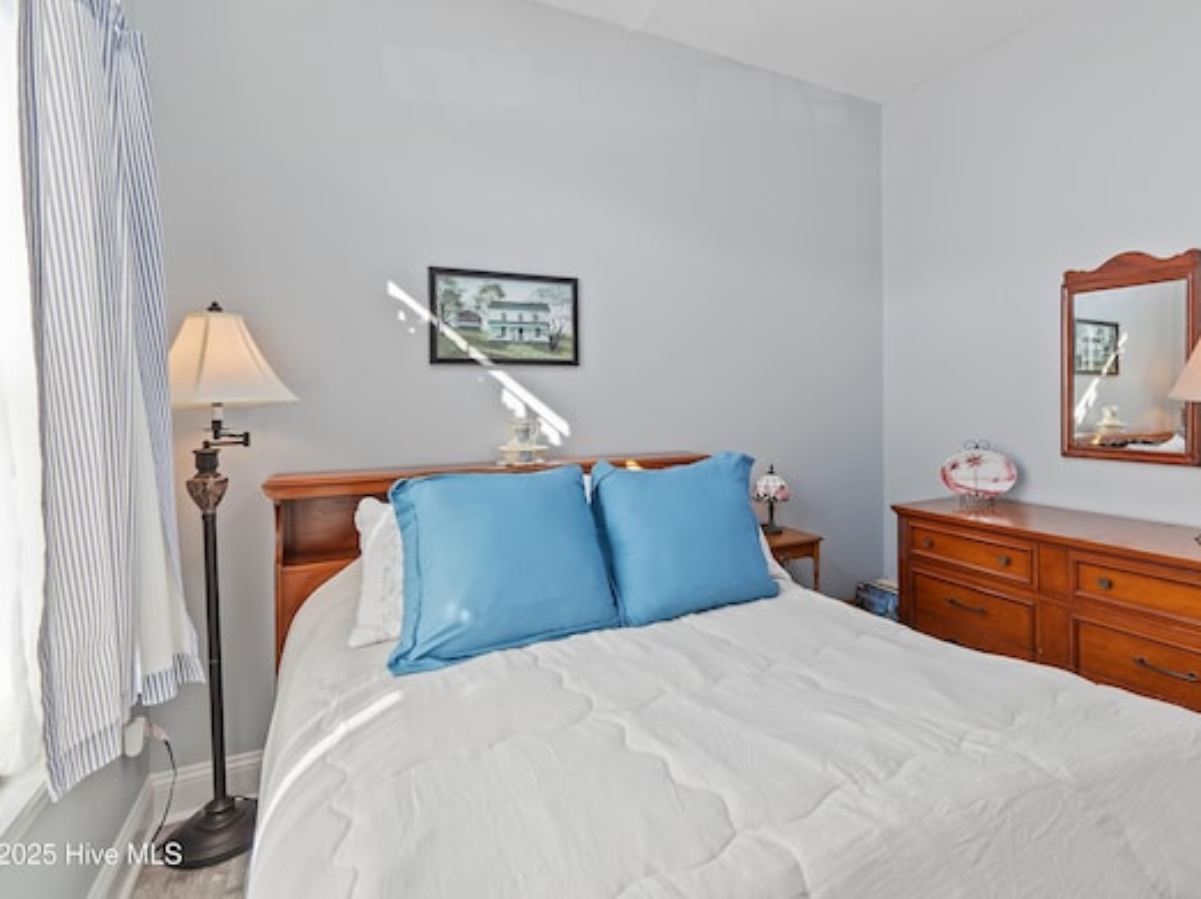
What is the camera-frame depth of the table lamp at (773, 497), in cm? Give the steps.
Edges: (762, 473), (780, 533)
Actual size across the line of sight ≈ 27.5 cm
Size in pixels = sqrt((780 - 762)^2 + (533 - 473)^2) = 63 px
Focal length ≈ 740 px
Distance from the camera = focal length * actual size / size in pixels = 740 * 27.5 / 63 = 323.0 cm
